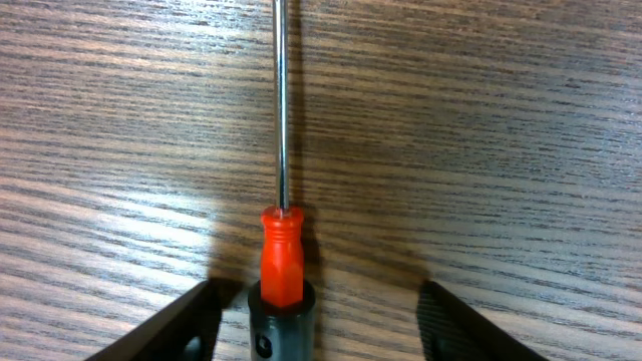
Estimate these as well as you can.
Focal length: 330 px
- What distance is the screwdriver at (282,299) from the robot's fingertips (mm)?
- about 18mm
